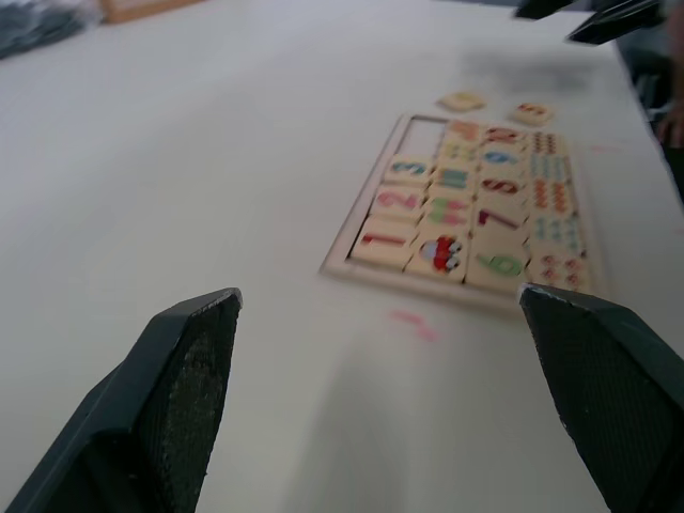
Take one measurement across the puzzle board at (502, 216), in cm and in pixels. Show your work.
Actual size ~ 13.0 cm
Endpoints: (359, 194), (592, 230)
Size in the image = sqrt((592 - 359)**2 + (230 - 194)**2) = 236 px
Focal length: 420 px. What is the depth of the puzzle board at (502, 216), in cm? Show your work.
Distance = focal length * actual size / size in the image = 420 * 13.0 / 236 = 23.1 cm
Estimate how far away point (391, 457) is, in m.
0.136
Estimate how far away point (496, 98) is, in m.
0.375
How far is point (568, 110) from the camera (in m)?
0.358
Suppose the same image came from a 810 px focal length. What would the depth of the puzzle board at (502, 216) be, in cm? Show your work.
Distance = focal length * actual size / size in the image = 810 * 13.0 / 236 = 44.6 cm
